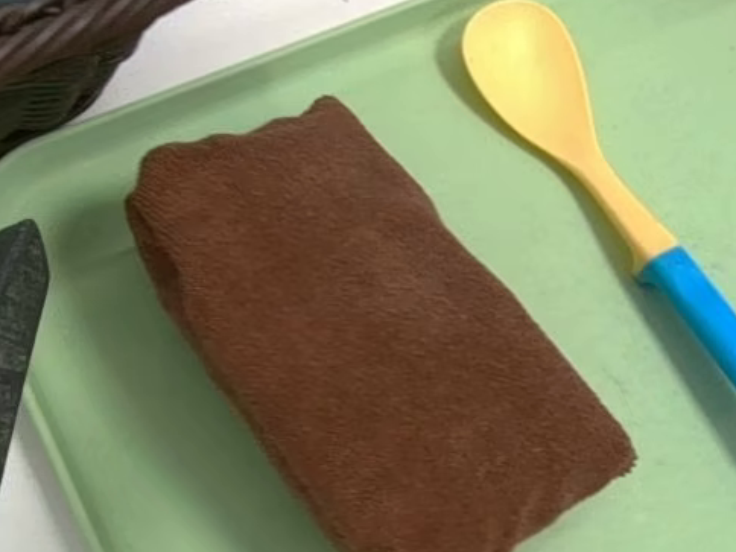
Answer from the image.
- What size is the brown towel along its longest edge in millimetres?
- ~128 millimetres
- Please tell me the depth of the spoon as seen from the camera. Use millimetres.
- ~343 millimetres
